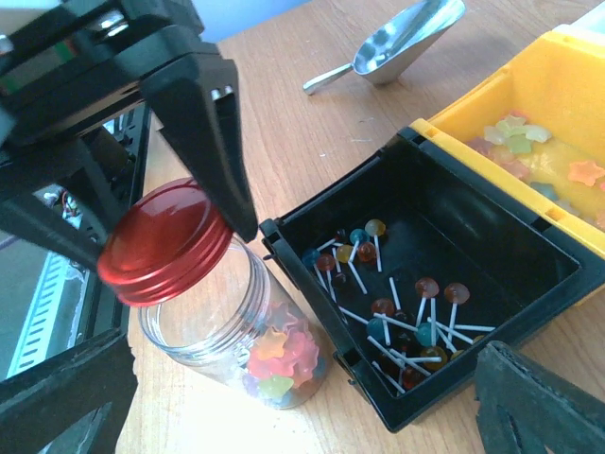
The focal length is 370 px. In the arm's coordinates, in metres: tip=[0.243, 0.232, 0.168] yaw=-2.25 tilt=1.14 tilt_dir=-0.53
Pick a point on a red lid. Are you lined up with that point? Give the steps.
Red lid: at (173, 236)
Where the gripper would land if it went straight down: (392, 445)
Error right in the image: about -0.061 m
Error up in the image: about 0.058 m
Image right, in the arm's axes = (cos(yaw), sin(yaw)) = (cos(-2.25), sin(-2.25)) = (-0.628, -0.778)
Image up, in the arm's axes = (-sin(yaw), cos(yaw)) = (0.778, -0.628)
Move = error right * image right + error up * image up = -0.061 * (-0.628, -0.778) + 0.058 * (0.778, -0.628) = (0.083, 0.011) m
New position = tip + move = (0.243, 0.232) + (0.083, 0.011) = (0.326, 0.243) m
Length of the move = sqrt(0.083^2 + 0.011^2) = 0.084 m
Lined up (within 0.02 m)? 0.084 >= 0.02, so no
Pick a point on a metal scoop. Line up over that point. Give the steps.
Metal scoop: at (391, 49)
Where the gripper would land if it went straight down: (392, 445)
Error right in the image: about 0.053 m
Error up in the image: about 0.360 m
Image right, in the arm's axes = (cos(yaw), sin(yaw)) = (cos(-2.25), sin(-2.25)) = (-0.628, -0.778)
Image up, in the arm's axes = (-sin(yaw), cos(yaw)) = (0.778, -0.628)
Move = error right * image right + error up * image up = 0.053 * (-0.628, -0.778) + 0.360 * (0.778, -0.628) = (0.247, -0.267) m
New position = tip + move = (0.243, 0.232) + (0.247, -0.267) = (0.490, -0.035) m
Length of the move = sqrt(0.247^2 + (-0.267)^2) = 0.364 m
Lined up already (within 0.02 m)? 0.364 >= 0.02, so no
